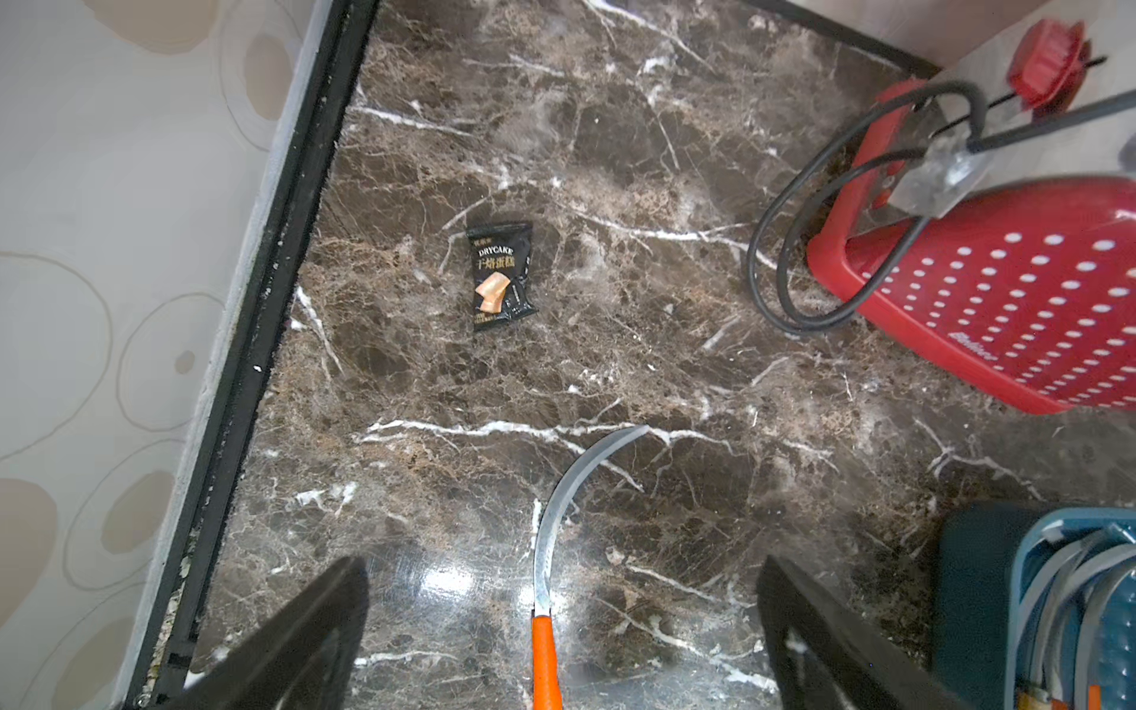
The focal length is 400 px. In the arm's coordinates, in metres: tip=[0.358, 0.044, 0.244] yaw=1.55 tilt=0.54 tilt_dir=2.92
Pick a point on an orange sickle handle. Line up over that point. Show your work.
Orange sickle handle: at (546, 686)
Going straight down, the gripper lands at: (530, 437)
Error right in the picture ≈ 0.012 m
Error up in the picture ≈ -0.180 m
Picture right, in the arm's axes = (cos(yaw), sin(yaw)) = (cos(1.55), sin(1.55)) = (0.021, 1.000)
Picture up, in the arm's axes = (-sin(yaw), cos(yaw)) = (-1.000, 0.021)
Move = error right × picture right + error up × picture up = 0.012 × (0.021, 1.000) + (-0.180) × (-1.000, 0.021) = (0.180, 0.008) m
Target = tip + move = (0.358, 0.044) + (0.180, 0.008) = (0.538, 0.052) m
Distance to move = √(0.180² + 0.008²) = 0.180 m
Already lined up (within 0.02 m)? 0.180 ≥ 0.02, so no
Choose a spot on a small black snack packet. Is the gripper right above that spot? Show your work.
Small black snack packet: at (503, 242)
Going straight down, the gripper lands at: (530, 437)
Error right in the picture ≈ -0.022 m
Error up in the picture ≈ 0.145 m
Picture right, in the arm's axes = (cos(yaw), sin(yaw)) = (cos(1.55), sin(1.55)) = (0.021, 1.000)
Picture up, in the arm's axes = (-sin(yaw), cos(yaw)) = (-1.000, 0.021)
Move = error right × picture right + error up × picture up = -0.022 × (0.021, 1.000) + 0.145 × (-1.000, 0.021) = (-0.145, -0.019) m
Target = tip + move = (0.358, 0.044) + (-0.145, -0.019) = (0.213, 0.025) m
Distance to move = √((-0.145)² + (-0.019)²) = 0.146 m
Lined up (within 0.02 m)? 0.146 ≥ 0.02, so no
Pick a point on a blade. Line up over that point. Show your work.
Blade: at (617, 439)
Going straight down, the gripper lands at: (530, 437)
Error right in the picture ≈ 0.073 m
Error up in the picture ≈ -0.003 m
Picture right, in the arm's axes = (cos(yaw), sin(yaw)) = (cos(1.55), sin(1.55)) = (0.021, 1.000)
Picture up, in the arm's axes = (-sin(yaw), cos(yaw)) = (-1.000, 0.021)
Move = error right × picture right + error up × picture up = 0.073 × (0.021, 1.000) + (-0.003) × (-1.000, 0.021) = (0.005, 0.073) m
Target = tip + move = (0.358, 0.044) + (0.005, 0.073) = (0.363, 0.117) m
Distance to move = √(0.005² + 0.073²) = 0.073 m
Already lined up (within 0.02 m)? 0.073 ≥ 0.02, so no
